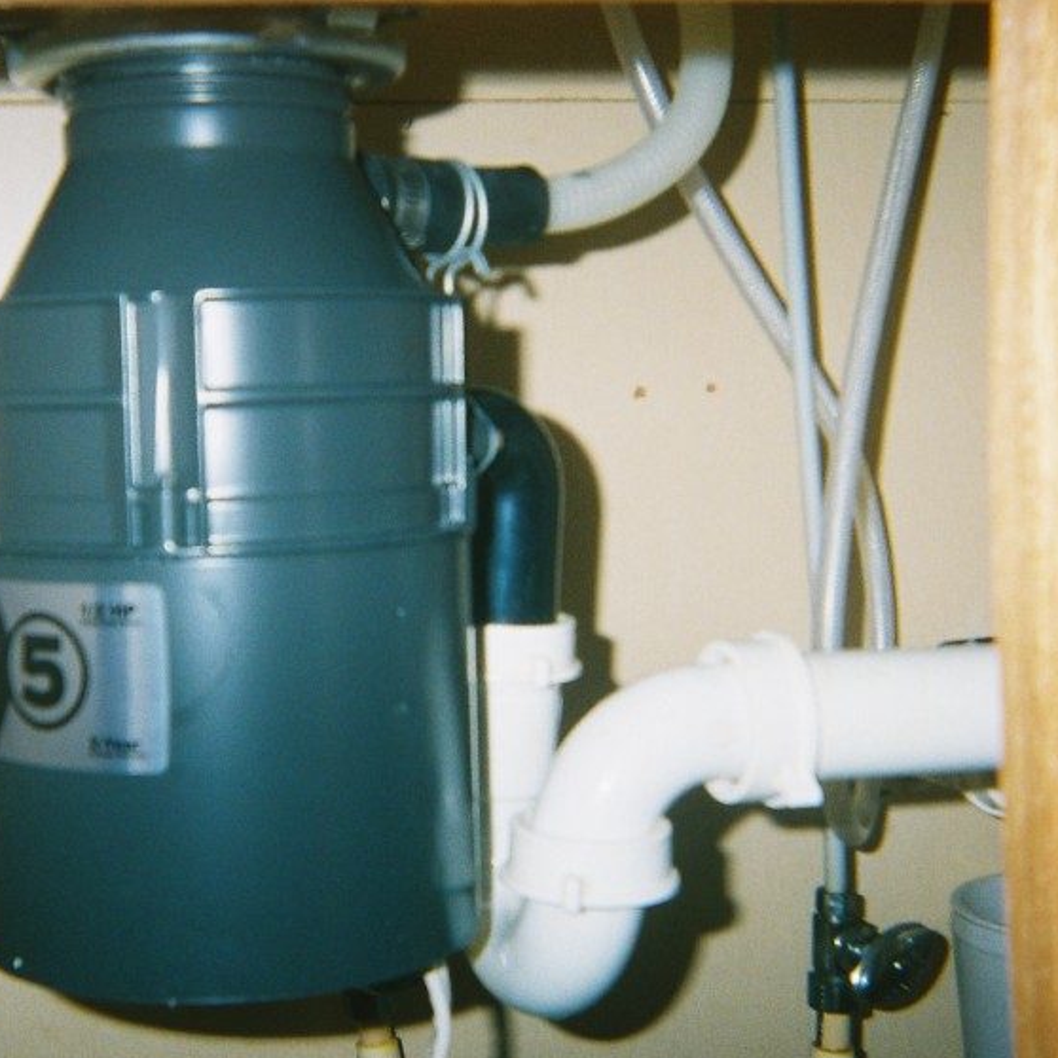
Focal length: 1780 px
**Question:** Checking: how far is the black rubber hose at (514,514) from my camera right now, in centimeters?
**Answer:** I'd say 62.6 centimeters.

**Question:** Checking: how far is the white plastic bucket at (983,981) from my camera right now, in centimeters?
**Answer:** I'd say 73.0 centimeters.

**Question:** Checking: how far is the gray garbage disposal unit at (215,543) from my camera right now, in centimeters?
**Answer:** I'd say 53.3 centimeters.

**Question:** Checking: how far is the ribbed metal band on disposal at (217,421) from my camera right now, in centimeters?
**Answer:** I'd say 53.4 centimeters.

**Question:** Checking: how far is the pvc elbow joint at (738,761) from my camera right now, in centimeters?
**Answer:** I'd say 58.1 centimeters.

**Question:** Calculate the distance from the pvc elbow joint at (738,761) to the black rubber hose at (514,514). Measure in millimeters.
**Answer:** It comes to 113 millimeters.

